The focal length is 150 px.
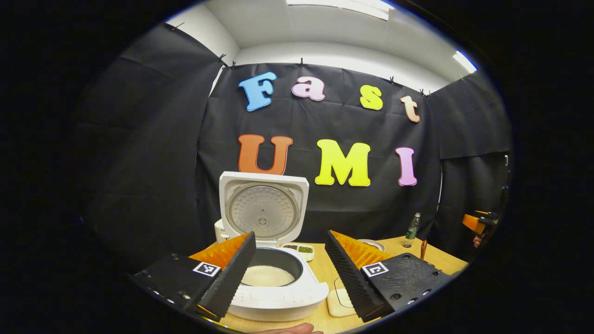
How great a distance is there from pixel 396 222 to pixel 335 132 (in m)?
0.81

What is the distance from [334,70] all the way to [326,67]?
6.6cm

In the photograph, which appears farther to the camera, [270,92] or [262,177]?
[270,92]

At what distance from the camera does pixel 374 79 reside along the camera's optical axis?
83.1cm

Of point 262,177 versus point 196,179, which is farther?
point 196,179

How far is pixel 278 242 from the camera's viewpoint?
36.9 cm

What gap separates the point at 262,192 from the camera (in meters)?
0.34

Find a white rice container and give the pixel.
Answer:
(341, 299)

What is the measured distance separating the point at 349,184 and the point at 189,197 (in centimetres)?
93.8

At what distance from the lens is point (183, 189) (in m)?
0.64

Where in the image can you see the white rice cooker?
(279,296)

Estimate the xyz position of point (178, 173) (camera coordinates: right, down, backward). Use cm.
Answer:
(-64.6, 2.4, -61.2)

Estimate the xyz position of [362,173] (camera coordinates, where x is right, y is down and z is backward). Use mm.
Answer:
(390, 26, -819)

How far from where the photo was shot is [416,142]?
787mm

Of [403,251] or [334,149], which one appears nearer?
[403,251]

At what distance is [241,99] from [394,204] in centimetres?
125.7

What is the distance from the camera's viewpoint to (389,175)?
31.40 inches

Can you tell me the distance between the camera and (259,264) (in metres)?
0.32

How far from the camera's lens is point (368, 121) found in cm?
83.4
